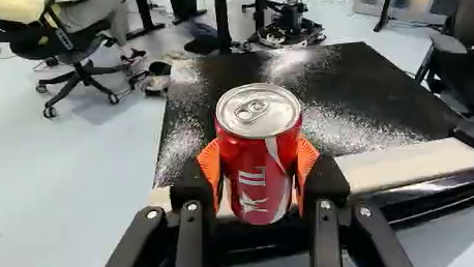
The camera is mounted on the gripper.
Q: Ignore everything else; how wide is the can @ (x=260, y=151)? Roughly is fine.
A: around 5 cm
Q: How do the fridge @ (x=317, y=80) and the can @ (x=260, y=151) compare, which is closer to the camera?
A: the can
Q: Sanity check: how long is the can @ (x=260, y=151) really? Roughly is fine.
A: around 11 cm
